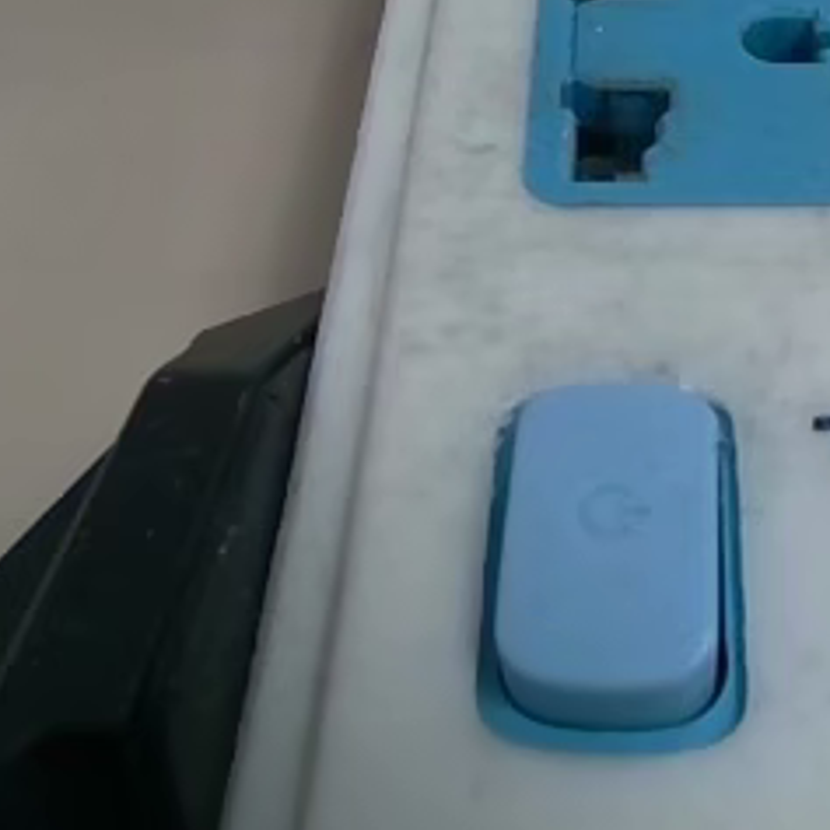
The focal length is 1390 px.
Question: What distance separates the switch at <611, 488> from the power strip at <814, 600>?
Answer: approx. 11 mm

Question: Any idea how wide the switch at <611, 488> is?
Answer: approx. 11 mm

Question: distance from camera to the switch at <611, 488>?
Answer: approx. 68 mm

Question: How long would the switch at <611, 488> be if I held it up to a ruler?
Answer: approx. 17 mm

